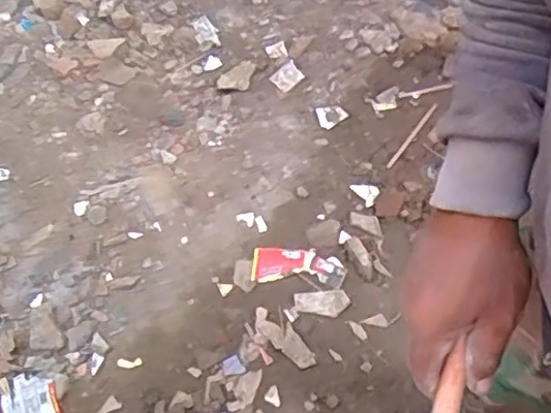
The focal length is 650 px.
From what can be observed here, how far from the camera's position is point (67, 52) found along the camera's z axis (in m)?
1.93

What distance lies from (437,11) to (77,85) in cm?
107.2

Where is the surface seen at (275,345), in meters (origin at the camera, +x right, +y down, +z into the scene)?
(0.000, 0.297, 1.393)

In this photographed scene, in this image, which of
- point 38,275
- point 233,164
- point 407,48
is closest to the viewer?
point 38,275

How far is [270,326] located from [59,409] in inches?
18.38

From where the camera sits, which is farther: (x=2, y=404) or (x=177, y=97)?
(x=177, y=97)

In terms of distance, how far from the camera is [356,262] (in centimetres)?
150.1

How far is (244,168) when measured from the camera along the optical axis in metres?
1.67

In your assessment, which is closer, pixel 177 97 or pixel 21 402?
pixel 21 402

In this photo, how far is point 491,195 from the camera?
1.434ft

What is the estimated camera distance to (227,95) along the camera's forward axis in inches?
71.06

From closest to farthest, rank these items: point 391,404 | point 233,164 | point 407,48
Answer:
point 391,404 → point 233,164 → point 407,48

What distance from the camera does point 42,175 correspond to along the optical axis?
5.517 feet

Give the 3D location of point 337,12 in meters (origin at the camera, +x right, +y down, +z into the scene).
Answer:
(0.187, -0.585, 1.979)

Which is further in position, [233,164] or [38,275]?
[233,164]

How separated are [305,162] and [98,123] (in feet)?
1.91

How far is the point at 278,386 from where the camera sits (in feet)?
4.42

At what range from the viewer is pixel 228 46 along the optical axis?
6.225 ft

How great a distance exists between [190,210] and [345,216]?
37.9cm

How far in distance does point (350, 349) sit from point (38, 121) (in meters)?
1.05

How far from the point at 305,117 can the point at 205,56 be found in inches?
14.98

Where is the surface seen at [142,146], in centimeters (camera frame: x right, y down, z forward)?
(-35.5, -16.1, 172.6)

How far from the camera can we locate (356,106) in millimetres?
1771
